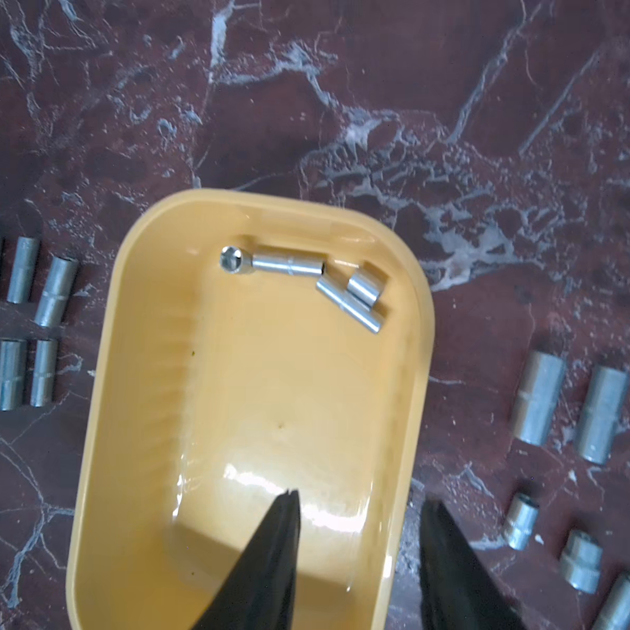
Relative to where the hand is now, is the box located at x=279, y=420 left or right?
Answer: Relative to my fingers, the box located at x=279, y=420 is on my left.
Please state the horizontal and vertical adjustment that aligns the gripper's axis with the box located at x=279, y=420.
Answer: The sideways and vertical offset from the gripper's axis to the box located at x=279, y=420 is 2.0 in to the left and 3.0 in down.
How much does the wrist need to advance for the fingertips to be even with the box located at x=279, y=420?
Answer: Only counting the approach direction, the box located at x=279, y=420 is forward of the fingertip plane by 4.5 in.
